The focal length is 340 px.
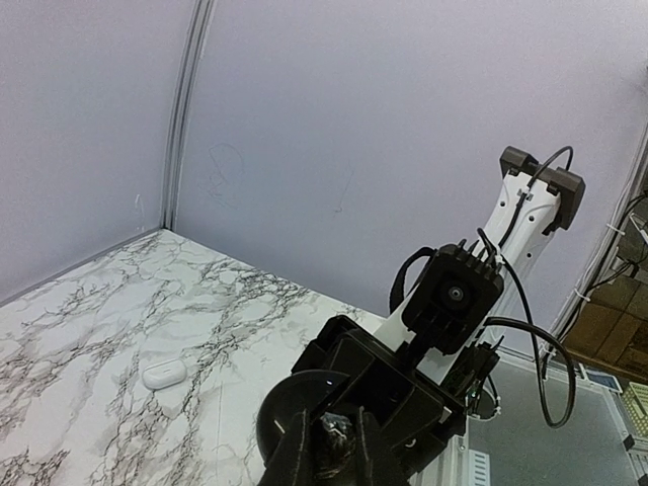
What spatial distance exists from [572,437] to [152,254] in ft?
3.15

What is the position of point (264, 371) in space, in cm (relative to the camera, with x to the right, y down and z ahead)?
(-10.1, 18.6, 49.9)

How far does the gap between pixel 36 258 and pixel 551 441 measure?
1.02 metres

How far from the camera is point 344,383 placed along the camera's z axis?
0.12 m

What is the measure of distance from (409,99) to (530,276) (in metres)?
0.45

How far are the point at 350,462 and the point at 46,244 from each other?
716mm

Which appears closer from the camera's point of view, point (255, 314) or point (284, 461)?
point (284, 461)

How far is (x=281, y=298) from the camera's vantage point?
27.13 inches

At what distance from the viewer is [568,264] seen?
61.2 cm

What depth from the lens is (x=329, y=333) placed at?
0.20m

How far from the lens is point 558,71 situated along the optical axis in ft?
1.64

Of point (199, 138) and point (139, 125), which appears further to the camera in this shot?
point (199, 138)

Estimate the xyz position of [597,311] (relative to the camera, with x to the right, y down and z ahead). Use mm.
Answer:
(2095, 479, 2084)

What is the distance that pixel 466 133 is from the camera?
0.60 metres

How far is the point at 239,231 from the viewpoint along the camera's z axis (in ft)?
2.71

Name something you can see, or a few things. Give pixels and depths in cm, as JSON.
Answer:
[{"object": "black earbud", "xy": [336, 434], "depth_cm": 7.7}, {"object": "closed white case", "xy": [163, 375], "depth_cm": 41.1}]

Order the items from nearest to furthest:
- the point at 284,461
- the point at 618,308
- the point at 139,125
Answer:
the point at 284,461
the point at 139,125
the point at 618,308

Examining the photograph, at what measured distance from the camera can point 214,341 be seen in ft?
1.72
